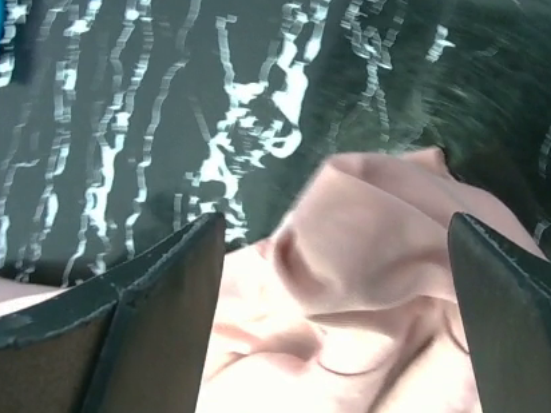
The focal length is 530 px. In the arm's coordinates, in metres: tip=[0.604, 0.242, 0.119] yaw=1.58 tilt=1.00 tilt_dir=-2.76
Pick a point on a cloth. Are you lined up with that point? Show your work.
Cloth: at (337, 365)
Where the gripper would land if lowered straight down: (367, 216)
Offset right in the picture ≈ -0.020 m
Offset up in the picture ≈ -0.056 m
Picture right, in the arm's axes = (cos(yaw), sin(yaw)) = (cos(1.58), sin(1.58)) = (-0.009, 1.000)
Picture up, in the arm's axes = (-sin(yaw), cos(yaw)) = (-1.000, -0.009)
Move = offset right × picture right + offset up × picture up = -0.020 × (-0.009, 1.000) + (-0.056) × (-1.000, -0.009) = (0.056, -0.019) m
Goal = tip + move = (0.604, 0.242) + (0.056, -0.019) = (0.660, 0.223) m
Length of the move = √(0.056² + (-0.019)²) = 0.059 m
Lined up (within 0.02 m)? 0.059 ≥ 0.02, so no
